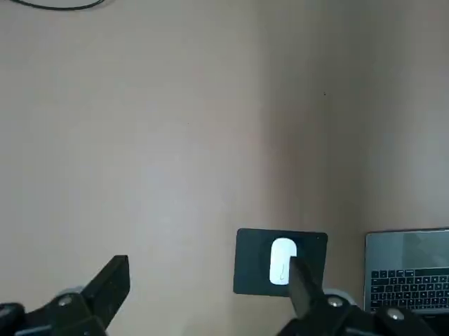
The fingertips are 17.7 inches off the table.
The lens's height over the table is 23.5 inches.
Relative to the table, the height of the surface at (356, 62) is 0.0 inches.
